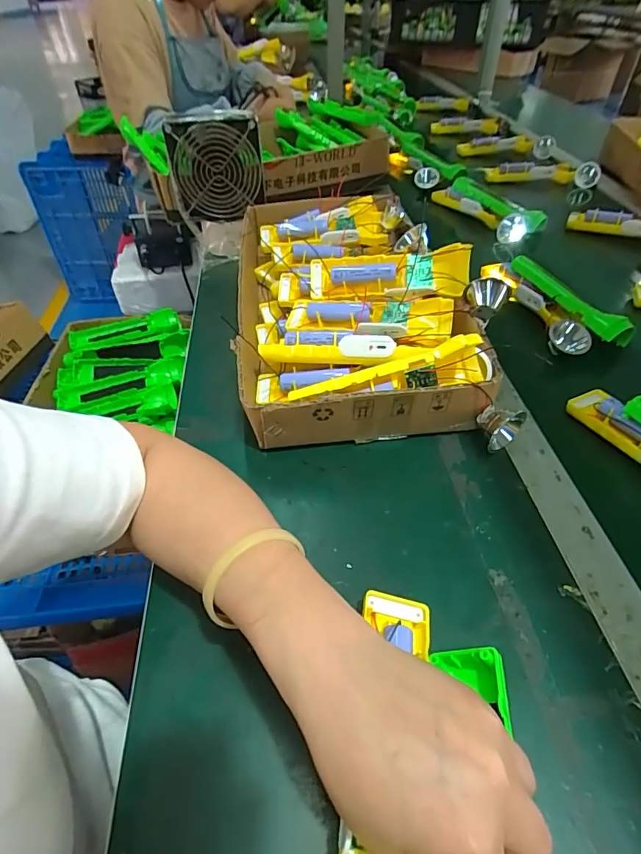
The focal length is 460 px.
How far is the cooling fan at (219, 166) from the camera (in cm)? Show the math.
Endpoints: (213, 112), (213, 221)
Real size ≈ 14.8 cm
Size in pixels = 221 - 112 = 109 px
Depth = focal length × real size / size in pixels = 460 × 14.8 / 109 = 62.5 cm
